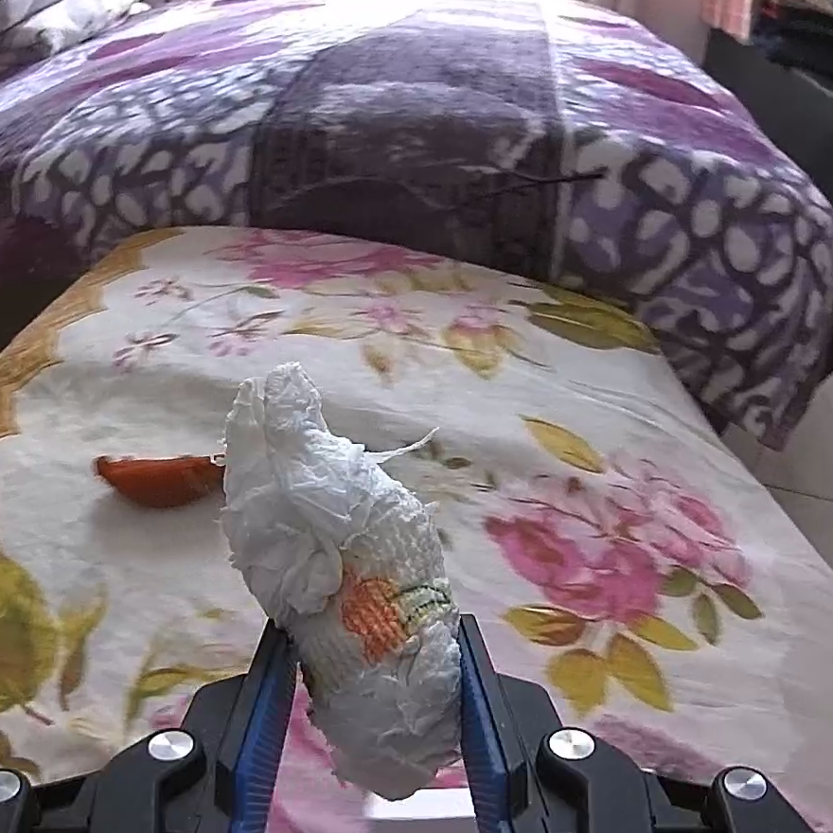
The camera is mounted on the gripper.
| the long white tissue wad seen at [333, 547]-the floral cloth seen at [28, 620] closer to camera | the long white tissue wad |
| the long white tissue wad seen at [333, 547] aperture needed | 0.036 metres |
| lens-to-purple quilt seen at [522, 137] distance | 0.387 metres |
